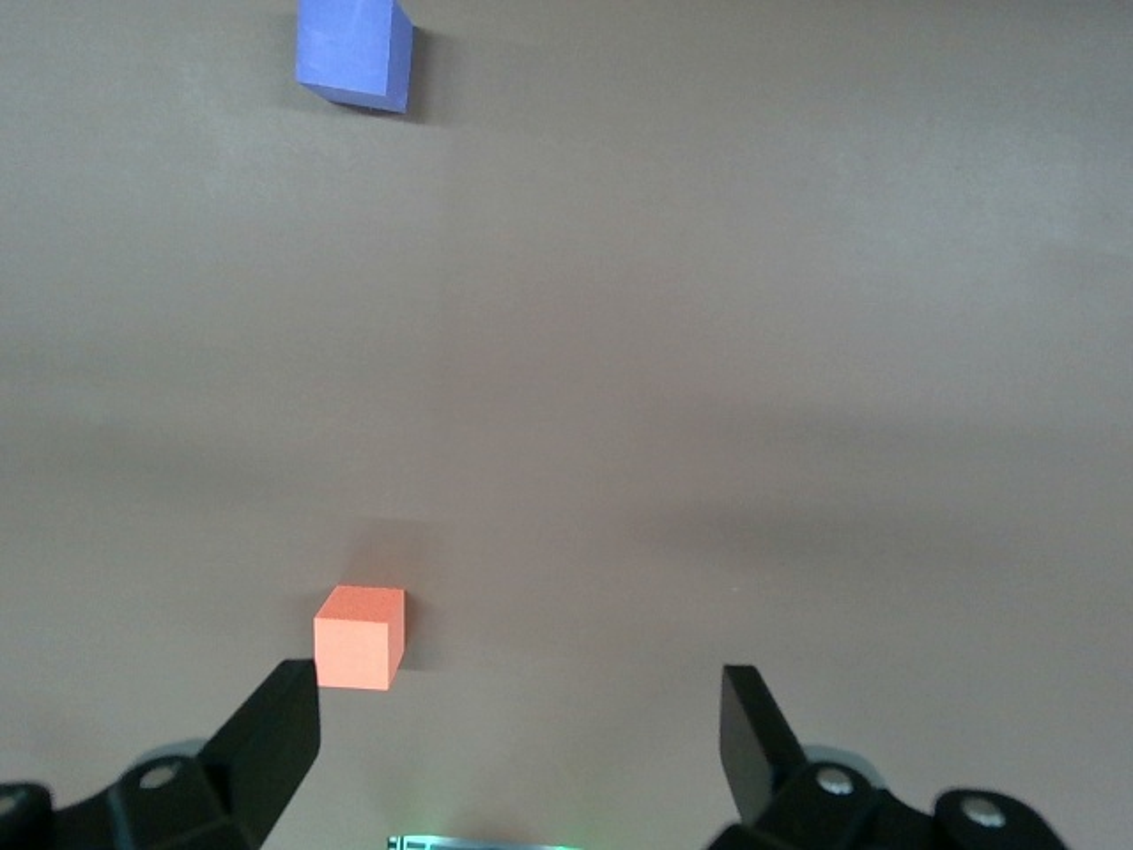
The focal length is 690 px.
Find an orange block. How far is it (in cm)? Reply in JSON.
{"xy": [360, 620], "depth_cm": 55.3}
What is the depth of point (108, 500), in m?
0.581
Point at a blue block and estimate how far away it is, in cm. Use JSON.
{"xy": [356, 43], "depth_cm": 44.1}
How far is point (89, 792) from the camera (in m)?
0.657
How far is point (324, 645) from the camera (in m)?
0.554
